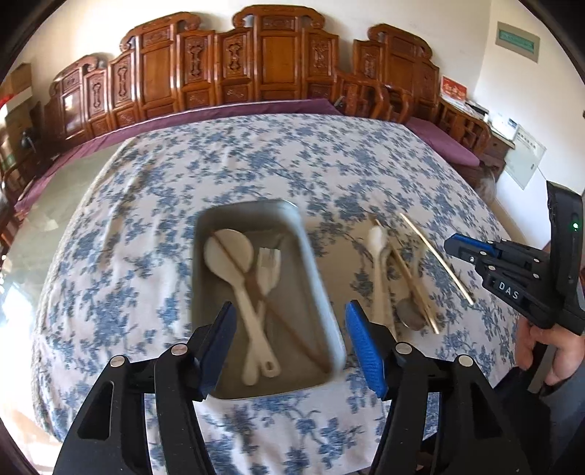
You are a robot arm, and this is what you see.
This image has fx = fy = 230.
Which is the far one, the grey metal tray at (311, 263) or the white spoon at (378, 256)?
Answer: The white spoon.
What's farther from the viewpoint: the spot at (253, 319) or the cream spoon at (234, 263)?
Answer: The cream spoon at (234, 263).
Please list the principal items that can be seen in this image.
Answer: The principal items are spoons, a fork, slender sticks, a tray, a floral cloth, carved wooden seating and black gripper parts.
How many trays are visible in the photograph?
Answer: There is one tray visible in the photograph.
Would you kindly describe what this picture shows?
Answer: The picture shows kitchen utensils in and beside a grey tray on a surface covered with a blue and white floral cloth, with black gripper parts in the foreground and carved wooden seating behind.
